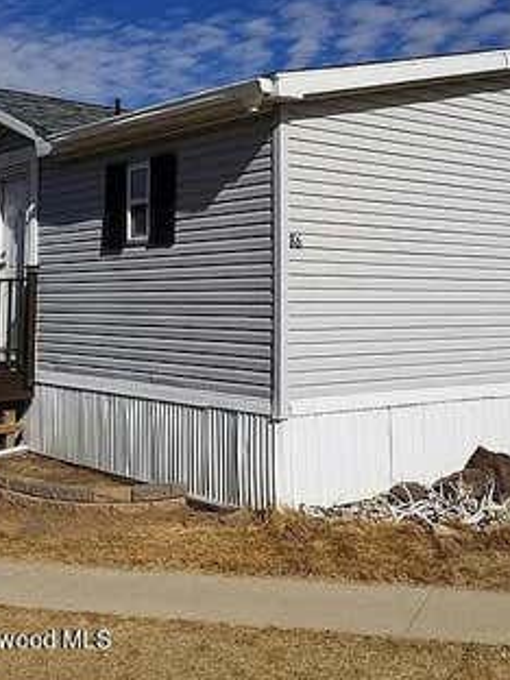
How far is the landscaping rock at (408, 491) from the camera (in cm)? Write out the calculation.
Endpoints: (387, 492), (428, 491)
Actual span ≈ 35.2 cm
Span in pixels = √((428 - 387)² + (492 - 491)²) = 41 px
Focal length ≈ 1030 px
Distance from the camera = focal length · actual span / span in pixels = 1030 · 35.2 / 41 = 884.3 cm
